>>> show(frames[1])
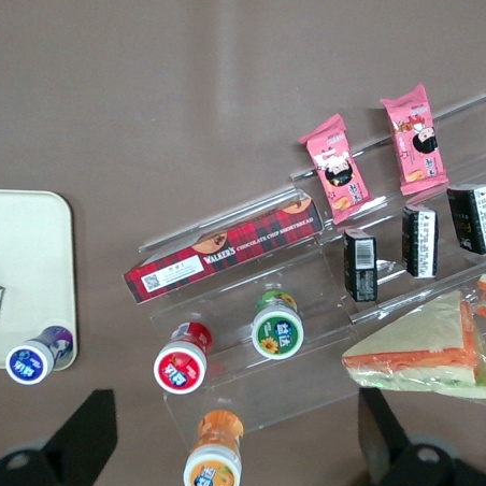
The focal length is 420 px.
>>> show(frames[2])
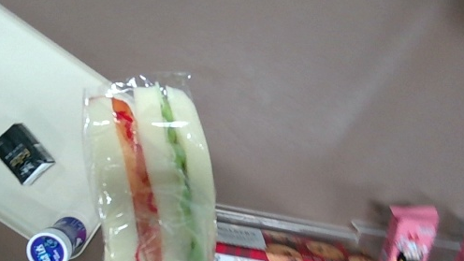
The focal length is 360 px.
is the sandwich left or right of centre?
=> left
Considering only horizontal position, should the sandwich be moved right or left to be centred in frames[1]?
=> left
